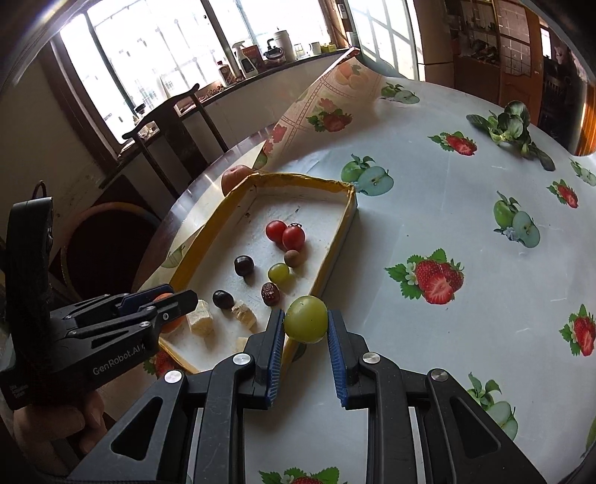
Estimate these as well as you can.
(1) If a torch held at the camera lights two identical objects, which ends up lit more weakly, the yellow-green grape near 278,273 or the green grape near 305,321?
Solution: the yellow-green grape
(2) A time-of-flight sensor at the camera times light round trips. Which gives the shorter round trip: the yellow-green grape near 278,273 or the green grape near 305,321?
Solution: the green grape
